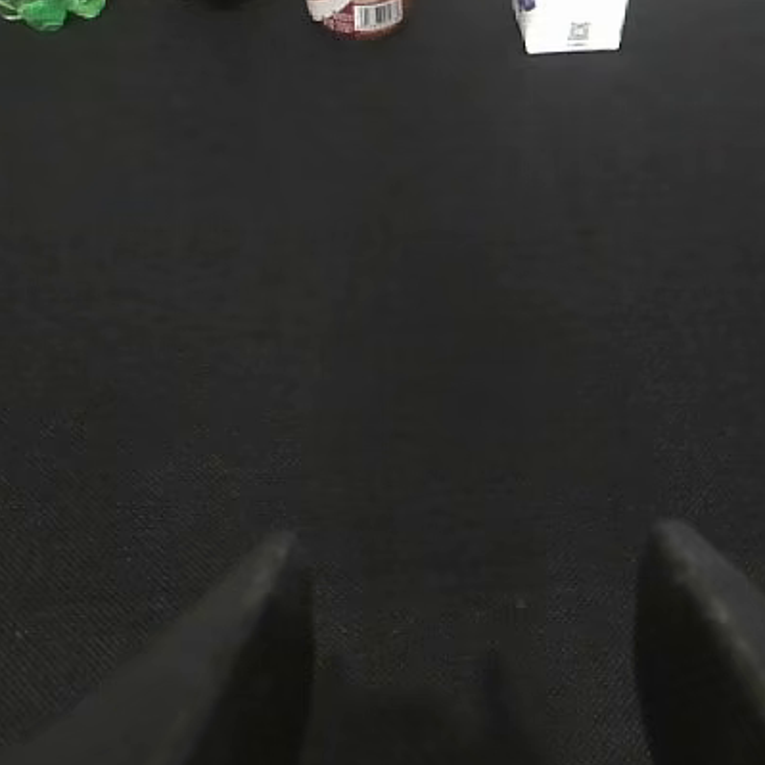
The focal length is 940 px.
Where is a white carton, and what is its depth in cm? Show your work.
Position in the image: (574, 12)
Edge pixels: (516, 17), (625, 17)
Apparent size = 625 - 516 = 109 px
True size: about 5.5 cm
Distance = focal length * true size / apparent size = 940 * 5.5 / 109 = 47.4 cm
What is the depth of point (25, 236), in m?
0.383
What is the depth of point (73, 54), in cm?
46.4
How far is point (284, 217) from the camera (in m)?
0.399
